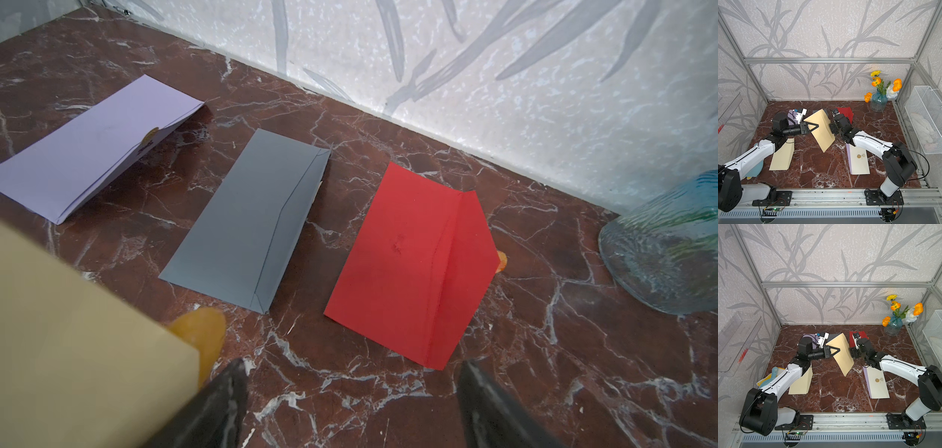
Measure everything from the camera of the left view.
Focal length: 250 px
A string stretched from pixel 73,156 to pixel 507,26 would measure 0.542 m.
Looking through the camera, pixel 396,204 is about 0.329 m away.
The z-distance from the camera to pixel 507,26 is 0.309 m.
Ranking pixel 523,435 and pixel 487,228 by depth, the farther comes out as pixel 487,228.
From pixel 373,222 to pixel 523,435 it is 0.257 m.
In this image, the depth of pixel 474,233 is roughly 0.300 m.
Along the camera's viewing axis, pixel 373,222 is 0.312 m out.
